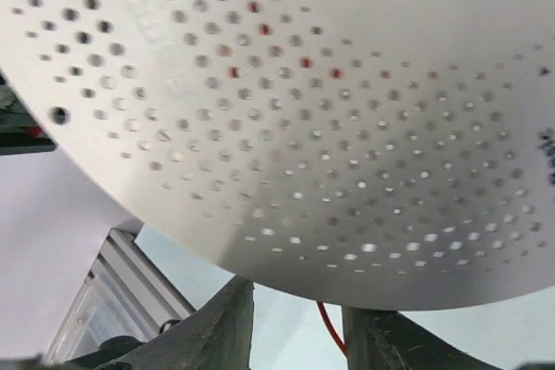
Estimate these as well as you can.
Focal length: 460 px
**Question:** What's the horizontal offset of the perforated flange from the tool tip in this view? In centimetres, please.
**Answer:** Right: 2.5 cm

